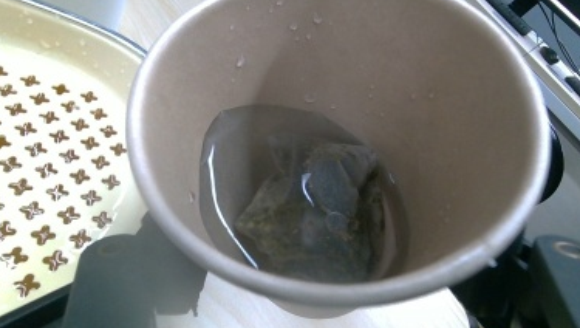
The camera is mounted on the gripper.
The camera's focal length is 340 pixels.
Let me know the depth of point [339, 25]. 9.5 centimetres
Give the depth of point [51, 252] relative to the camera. 12.5 centimetres
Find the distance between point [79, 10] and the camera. 23.3 centimetres
